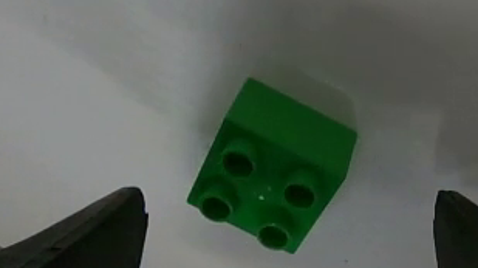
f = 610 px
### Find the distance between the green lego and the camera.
The green lego is at a depth of 14.3 centimeters.

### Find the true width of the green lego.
To grasp the green lego, the gripper must open about 3.1 centimeters.

